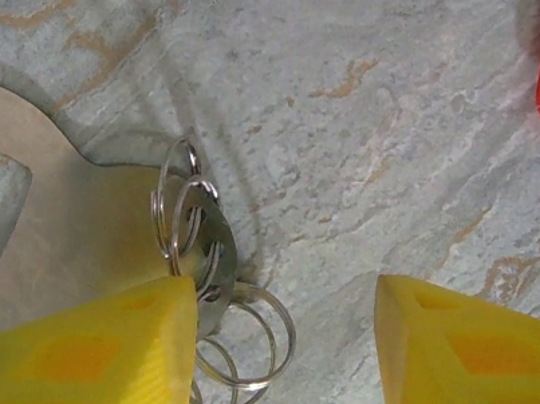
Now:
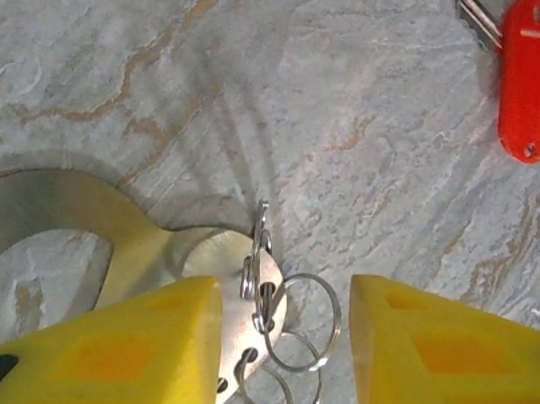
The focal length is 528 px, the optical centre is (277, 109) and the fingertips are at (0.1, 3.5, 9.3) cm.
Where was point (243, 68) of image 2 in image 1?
out of view
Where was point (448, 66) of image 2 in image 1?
[477, 9]
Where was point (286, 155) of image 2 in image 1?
[259, 96]
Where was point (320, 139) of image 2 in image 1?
[305, 82]
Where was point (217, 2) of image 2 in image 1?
out of view
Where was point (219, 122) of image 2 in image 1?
[179, 46]
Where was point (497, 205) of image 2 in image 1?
[530, 191]
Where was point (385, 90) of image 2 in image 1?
[392, 30]
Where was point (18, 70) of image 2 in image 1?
out of view
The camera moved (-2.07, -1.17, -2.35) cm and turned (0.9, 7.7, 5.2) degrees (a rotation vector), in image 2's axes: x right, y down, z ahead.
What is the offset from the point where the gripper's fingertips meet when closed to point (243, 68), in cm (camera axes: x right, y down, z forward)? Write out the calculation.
Same point in image 1: out of view, so can't triangulate
Depth ≈ 12.6 cm
Right of the camera = (x − centre x) × depth ÷ focal length = (243 − 277) × 12.6 ÷ 528 = -0.8 cm
Down from the camera = (y − centre y) × depth ÷ focal length = (68 − 109) × 12.6 ÷ 528 = -1.0 cm
From the fingertips = (right, down, depth) − fingertips = (-0.8, -1.0, 12.6) − (0.1, 3.5, 9.3) = (-0.9, -4.5, 3.3) cm
Would closing now pinch that exact spot? no
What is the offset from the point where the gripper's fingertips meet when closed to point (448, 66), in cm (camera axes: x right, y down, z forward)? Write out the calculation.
Same point in image 1: (477, 9)
Lens distortion: small
Without the rotation = (477, 9) rotated by (-0.9, -7.7, -5.2) degrees = (390, 7)
Shift in y = 7 − 66 = -59 px
Pixels from centre = 7 − 109 = -102 px
Depth = (focal length × move down − pixels from centre × move ahead) ÷ shift = (528 × (-1.17) − (-102) × (-2.35)) ÷ (-59) = (-617.76 − 239.7) ÷ (-59) = -857.46 ÷ (-59) = 14.5 cm
Right of the camera = (x − centre x) × depth ÷ focal length = (448 − 277) × 14.5 ÷ 528 = 4.7 cm
Down from the camera = (y − centre y) × depth ÷ focal length = (66 − 109) × 14.5 ÷ 528 = -1.2 cm
From the fingertips = (right, down, depth) − fingertips = (4.7, -1.2, 14.5) − (0.1, 3.5, 9.3) = (4.6, -4.7, 5.2) cm
Would closing now pinch that exact spot? no
